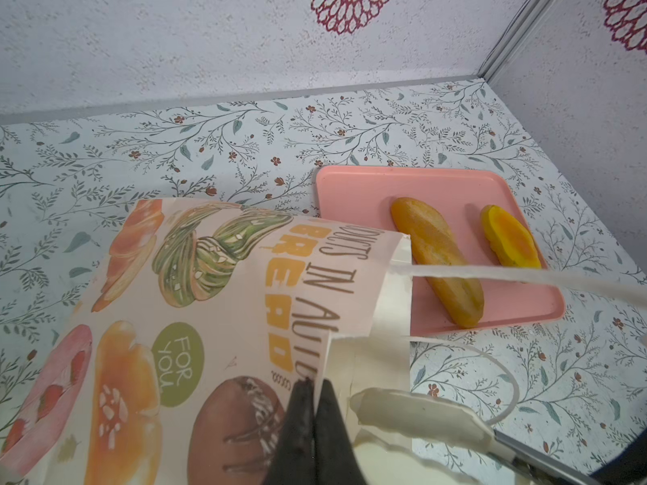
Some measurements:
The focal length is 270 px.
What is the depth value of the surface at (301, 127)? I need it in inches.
I'd estimate 19.7 inches.

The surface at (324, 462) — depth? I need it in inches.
Looks like 2.5 inches.

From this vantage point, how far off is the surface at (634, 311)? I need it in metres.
The surface at (634, 311) sits about 0.493 metres away.

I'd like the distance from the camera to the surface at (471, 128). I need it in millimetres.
Roughly 616 millimetres.

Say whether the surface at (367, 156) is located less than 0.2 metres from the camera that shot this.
Nope

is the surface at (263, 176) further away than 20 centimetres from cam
Yep

